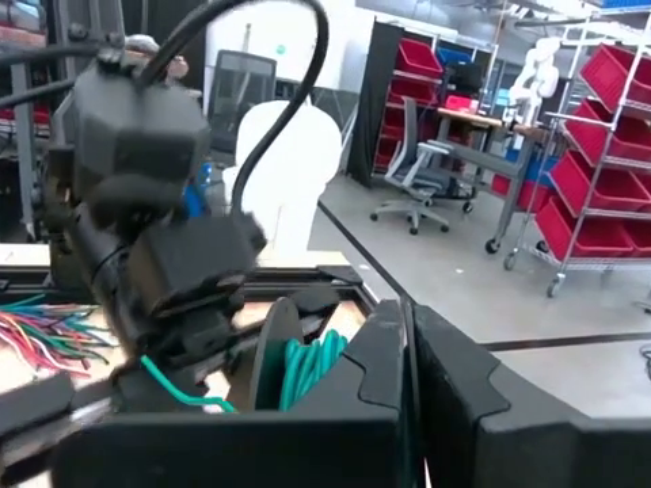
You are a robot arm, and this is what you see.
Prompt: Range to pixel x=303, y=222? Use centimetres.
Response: 206.0 cm

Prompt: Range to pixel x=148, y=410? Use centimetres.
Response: 20.5 cm

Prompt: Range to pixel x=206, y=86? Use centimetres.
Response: 357.9 cm

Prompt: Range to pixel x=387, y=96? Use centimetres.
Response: 427.7 cm

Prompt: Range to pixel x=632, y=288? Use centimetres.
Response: 310.0 cm

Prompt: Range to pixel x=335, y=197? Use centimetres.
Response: 417.1 cm

